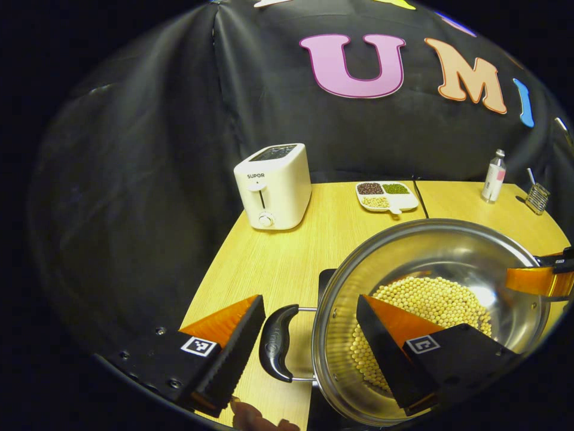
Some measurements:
**Can you tell me which is farther away, pixel 461,229 or pixel 442,331?**
pixel 461,229

**Along the viewing direction, how far away is pixel 247,151, in cm? Just the number.**
60.4

**Depth of pixel 445,107 from the viewer, in cm? Just the number.**
33.1

**Order pixel 295,330 and pixel 378,94 by distance to the camera: which is closest?**
pixel 295,330

**Quick one: depth of pixel 393,92, in cm? Just the number.**
37.9

